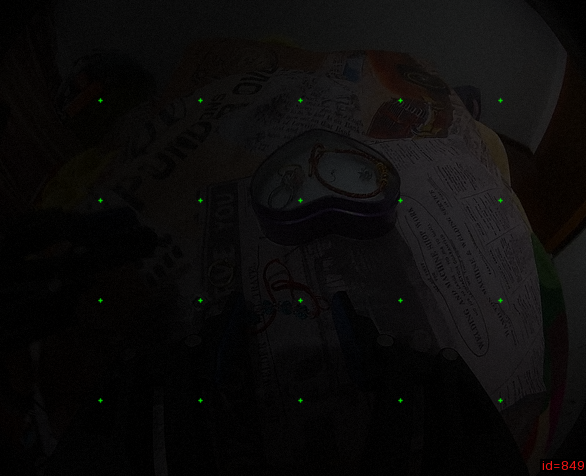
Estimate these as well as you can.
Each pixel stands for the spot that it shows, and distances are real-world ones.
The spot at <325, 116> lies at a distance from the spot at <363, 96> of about 7.5 centimeters.
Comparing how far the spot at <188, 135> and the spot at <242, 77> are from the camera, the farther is the spot at <242, 77>.
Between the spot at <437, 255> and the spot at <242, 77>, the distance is 32.6 centimeters.
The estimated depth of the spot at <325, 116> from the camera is 21.6 centimeters.
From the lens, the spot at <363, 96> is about 23.2 centimeters away.
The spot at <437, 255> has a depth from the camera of 12.8 centimeters.
